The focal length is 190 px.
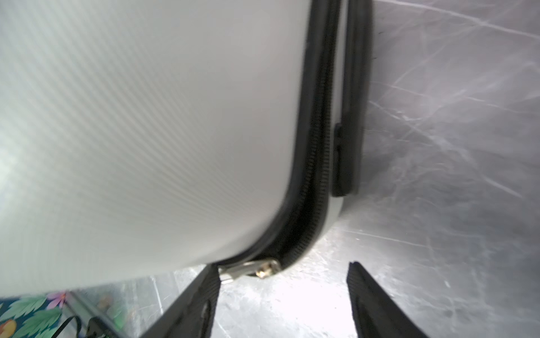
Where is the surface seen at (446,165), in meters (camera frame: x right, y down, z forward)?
(0.133, 0.002, 0.152)

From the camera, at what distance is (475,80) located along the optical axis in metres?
0.152

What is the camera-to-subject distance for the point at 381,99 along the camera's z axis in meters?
0.187

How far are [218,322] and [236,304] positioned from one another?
0.123ft

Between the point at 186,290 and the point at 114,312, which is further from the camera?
the point at 114,312

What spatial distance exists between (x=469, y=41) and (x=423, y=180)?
0.118 meters

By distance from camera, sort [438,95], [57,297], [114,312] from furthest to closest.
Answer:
[57,297] → [114,312] → [438,95]

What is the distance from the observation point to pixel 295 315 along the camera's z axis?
19.1cm

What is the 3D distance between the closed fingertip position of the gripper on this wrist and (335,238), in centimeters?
10.7

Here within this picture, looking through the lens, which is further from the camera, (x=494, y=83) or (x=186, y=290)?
(x=494, y=83)

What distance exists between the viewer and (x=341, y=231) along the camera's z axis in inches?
7.22

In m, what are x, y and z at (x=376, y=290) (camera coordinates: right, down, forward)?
(0.036, 0.045, 0.071)

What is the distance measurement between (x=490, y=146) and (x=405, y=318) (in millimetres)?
155

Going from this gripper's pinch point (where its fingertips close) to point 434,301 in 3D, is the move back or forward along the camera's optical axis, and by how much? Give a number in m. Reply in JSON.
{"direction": "forward", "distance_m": 0.047}

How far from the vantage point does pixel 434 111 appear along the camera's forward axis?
0.534 feet

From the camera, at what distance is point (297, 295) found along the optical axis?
194mm

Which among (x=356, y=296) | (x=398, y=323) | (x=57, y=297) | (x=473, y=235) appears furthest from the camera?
(x=57, y=297)

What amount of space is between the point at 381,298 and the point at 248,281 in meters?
0.197

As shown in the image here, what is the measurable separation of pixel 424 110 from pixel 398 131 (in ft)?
0.086

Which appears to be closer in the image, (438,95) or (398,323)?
(398,323)

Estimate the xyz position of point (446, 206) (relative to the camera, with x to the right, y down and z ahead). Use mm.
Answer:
(129, 32, 148)

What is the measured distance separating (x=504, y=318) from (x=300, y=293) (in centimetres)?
14.7

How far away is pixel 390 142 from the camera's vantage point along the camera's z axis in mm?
176

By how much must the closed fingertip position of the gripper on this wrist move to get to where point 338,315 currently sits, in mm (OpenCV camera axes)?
(52, 80, 77)

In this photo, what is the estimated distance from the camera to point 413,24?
0.184 metres

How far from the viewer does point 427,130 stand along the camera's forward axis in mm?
163

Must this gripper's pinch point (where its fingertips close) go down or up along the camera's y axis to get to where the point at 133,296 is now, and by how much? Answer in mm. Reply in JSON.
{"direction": "down", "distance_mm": 180}
